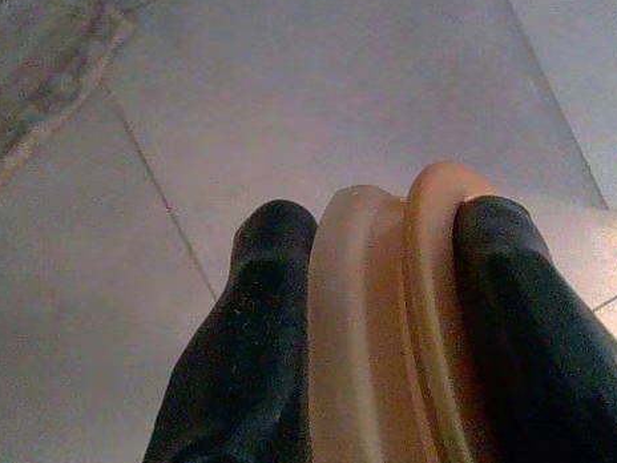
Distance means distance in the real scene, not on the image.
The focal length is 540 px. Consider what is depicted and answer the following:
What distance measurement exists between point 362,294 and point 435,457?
0.078ft

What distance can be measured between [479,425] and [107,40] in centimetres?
68.4

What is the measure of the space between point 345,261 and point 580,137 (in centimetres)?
67.9

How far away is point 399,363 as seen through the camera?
0.07 meters

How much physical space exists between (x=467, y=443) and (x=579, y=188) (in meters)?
0.69

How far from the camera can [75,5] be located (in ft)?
2.08

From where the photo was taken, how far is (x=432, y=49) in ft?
2.12

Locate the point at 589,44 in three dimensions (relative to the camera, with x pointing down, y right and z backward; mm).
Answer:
(-205, 309, -560)

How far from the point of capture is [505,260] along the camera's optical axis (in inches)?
2.75

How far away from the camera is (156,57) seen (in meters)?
0.65

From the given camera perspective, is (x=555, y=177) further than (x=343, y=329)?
Yes

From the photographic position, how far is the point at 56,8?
63.4cm

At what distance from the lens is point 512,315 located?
63mm

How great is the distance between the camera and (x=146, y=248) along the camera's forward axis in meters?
0.66

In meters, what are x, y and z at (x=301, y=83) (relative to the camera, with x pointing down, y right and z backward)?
(-0.181, -0.008, -0.650)

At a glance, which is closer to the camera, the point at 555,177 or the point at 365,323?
the point at 365,323

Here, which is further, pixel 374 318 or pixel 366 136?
pixel 366 136

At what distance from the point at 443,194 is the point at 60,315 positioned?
66.5 centimetres

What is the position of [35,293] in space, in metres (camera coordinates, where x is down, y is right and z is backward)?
(0.073, -0.326, -0.664)

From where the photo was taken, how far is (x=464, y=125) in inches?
25.52

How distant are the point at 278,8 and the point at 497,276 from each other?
0.65m
